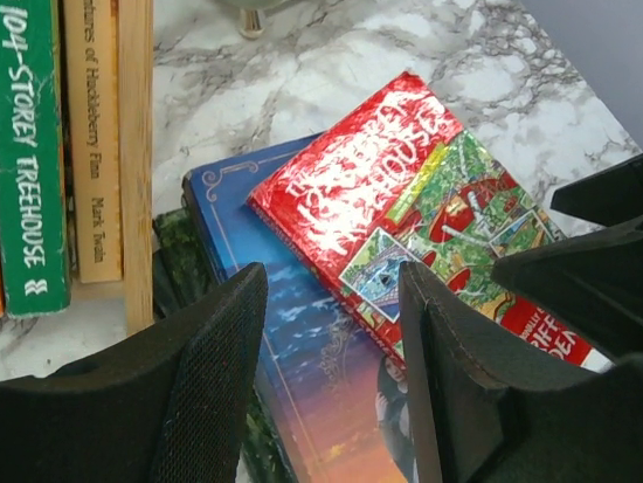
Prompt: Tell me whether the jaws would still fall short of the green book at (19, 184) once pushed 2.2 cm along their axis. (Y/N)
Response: Y

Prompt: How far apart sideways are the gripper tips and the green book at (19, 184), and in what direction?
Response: left 0.118 m

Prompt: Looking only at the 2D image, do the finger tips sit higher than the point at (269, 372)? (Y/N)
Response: Y

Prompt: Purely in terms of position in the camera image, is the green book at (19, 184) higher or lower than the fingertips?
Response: higher

